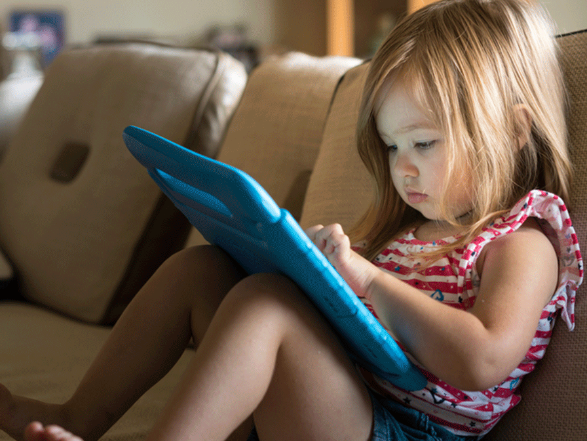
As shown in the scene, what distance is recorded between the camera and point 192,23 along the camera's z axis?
11.6 ft

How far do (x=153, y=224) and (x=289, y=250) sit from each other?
740mm

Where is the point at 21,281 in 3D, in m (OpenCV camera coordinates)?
(-0.55, 0.13, 1.46)

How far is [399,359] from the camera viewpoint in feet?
2.12

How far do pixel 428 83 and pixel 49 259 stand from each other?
889 millimetres

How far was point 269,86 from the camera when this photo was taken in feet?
4.04

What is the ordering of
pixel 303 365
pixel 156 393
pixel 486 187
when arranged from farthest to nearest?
pixel 156 393 > pixel 486 187 > pixel 303 365

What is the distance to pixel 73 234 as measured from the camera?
1.33 metres

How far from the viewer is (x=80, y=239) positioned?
1319 mm

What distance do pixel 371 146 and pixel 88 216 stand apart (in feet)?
2.16

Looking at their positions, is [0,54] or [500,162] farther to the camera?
[0,54]

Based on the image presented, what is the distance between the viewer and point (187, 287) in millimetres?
771

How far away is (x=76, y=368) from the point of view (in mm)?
1045

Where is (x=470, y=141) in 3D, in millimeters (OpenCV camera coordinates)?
(188, -84, 750)

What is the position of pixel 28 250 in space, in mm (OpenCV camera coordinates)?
(-527, 59, 1420)

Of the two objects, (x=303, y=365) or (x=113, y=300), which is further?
(x=113, y=300)

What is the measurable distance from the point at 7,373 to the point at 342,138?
58 centimetres

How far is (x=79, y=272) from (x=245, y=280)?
2.39ft

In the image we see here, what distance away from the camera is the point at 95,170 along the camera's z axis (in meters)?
1.35

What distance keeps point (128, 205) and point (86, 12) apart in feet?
8.63

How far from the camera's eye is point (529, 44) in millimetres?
791

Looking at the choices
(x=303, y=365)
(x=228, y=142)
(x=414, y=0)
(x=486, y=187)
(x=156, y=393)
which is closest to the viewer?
(x=303, y=365)

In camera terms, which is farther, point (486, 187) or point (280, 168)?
point (280, 168)
